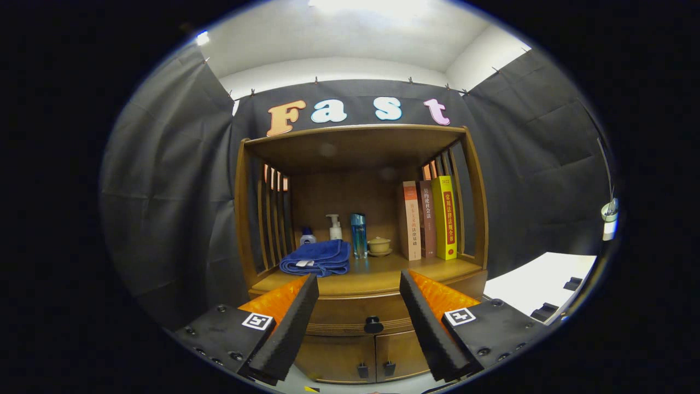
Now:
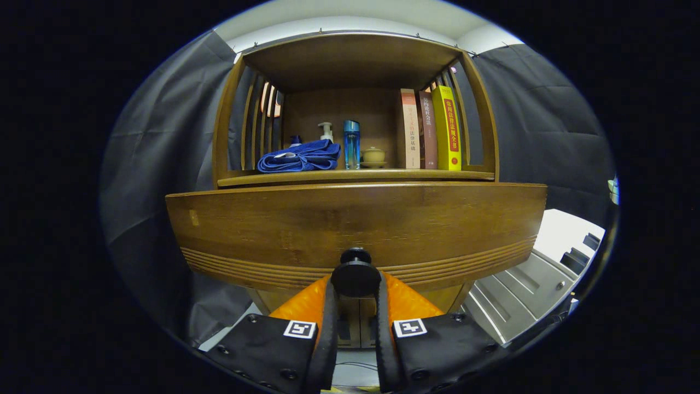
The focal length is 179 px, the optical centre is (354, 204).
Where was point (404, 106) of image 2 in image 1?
[407, 202]
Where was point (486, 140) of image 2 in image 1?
[479, 241]
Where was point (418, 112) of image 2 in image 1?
[419, 206]
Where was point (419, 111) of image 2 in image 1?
[420, 205]
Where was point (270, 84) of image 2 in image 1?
[276, 170]
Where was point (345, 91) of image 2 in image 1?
[349, 175]
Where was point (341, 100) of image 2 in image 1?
[345, 186]
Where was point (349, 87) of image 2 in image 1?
[352, 171]
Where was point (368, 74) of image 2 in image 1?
[370, 161]
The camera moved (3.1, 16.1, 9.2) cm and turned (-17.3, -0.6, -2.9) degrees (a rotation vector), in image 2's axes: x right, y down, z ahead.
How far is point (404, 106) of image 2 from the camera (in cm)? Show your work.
Same point in image 1: (407, 202)
Lens distortion: too large to triangulate
Depth by eye ≈ 42.5 cm
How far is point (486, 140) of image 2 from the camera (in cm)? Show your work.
Same point in image 1: (479, 241)
Lens distortion: too large to triangulate
Depth by eye ≈ 27.3 cm
